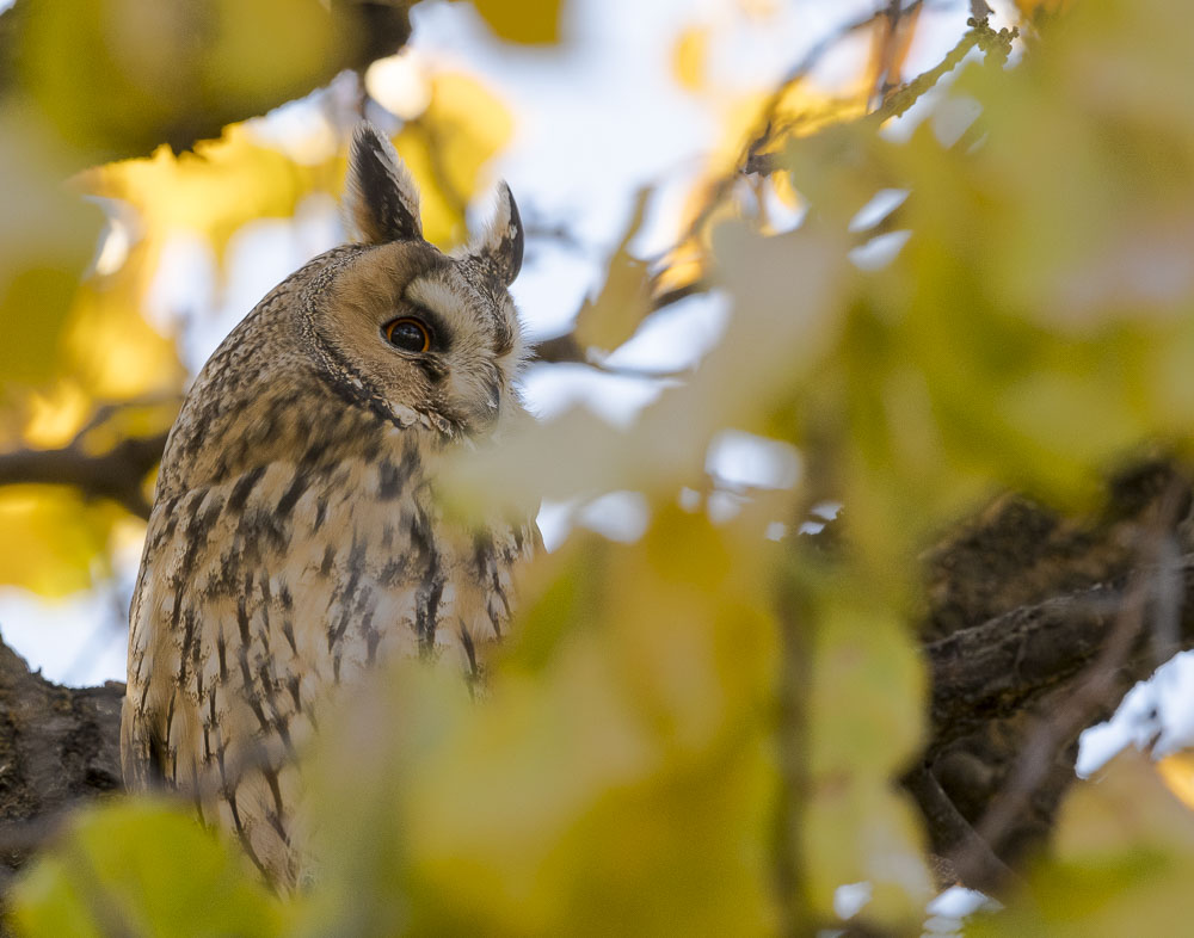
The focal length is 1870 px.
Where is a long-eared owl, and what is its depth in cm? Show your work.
Position in the image: (324, 506)
Edges: (204, 816), (503, 190)
Size in the image = sqrt((503 - 204)^2 + (816 - 190)^2) = 694 px
True size: about 24.0 cm
Distance from the camera = focal length * true size / size in the image = 1870 * 24.0 / 694 = 64.7 cm
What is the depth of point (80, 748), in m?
0.67
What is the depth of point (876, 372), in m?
0.37
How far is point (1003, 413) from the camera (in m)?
0.37
